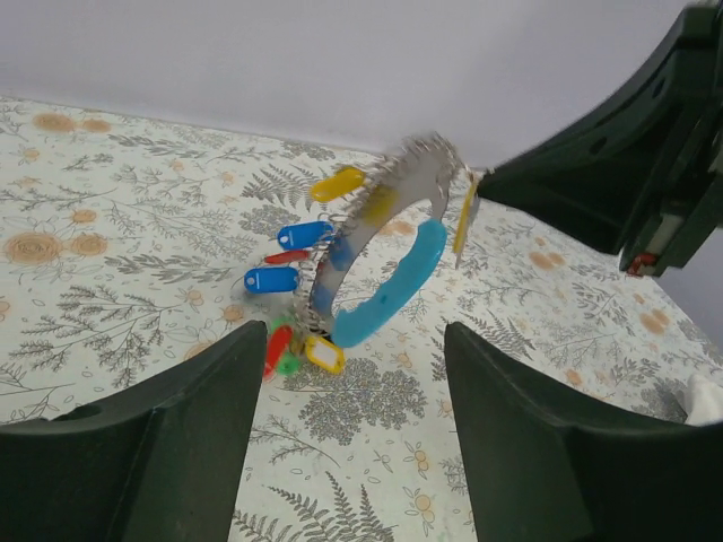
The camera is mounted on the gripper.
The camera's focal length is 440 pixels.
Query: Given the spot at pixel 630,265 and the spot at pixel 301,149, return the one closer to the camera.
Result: the spot at pixel 630,265
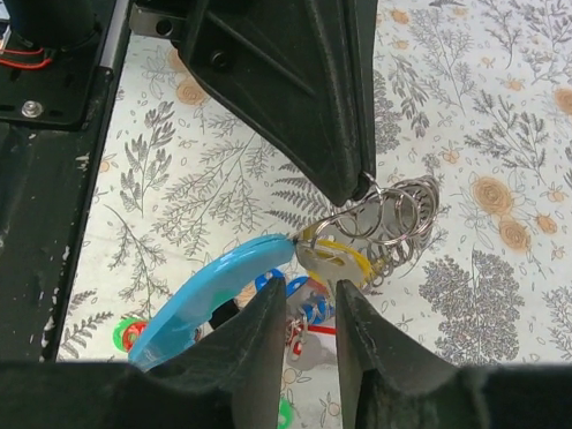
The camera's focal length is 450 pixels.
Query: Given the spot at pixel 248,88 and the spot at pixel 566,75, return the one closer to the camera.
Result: the spot at pixel 248,88
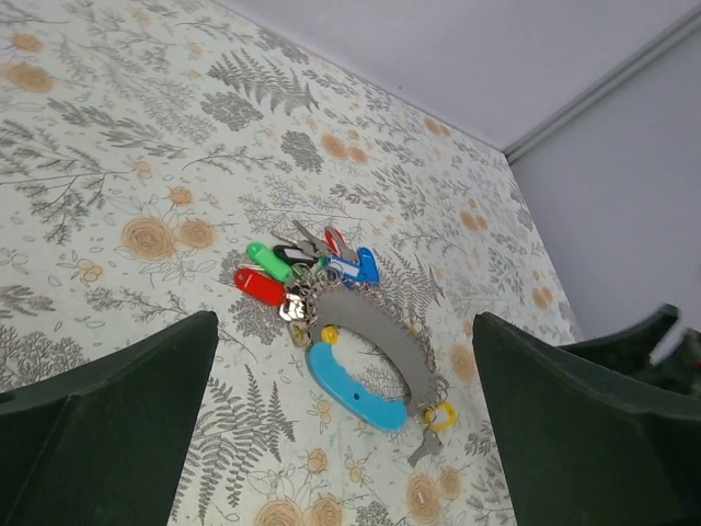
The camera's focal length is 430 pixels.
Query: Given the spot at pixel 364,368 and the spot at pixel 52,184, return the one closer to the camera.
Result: the spot at pixel 52,184
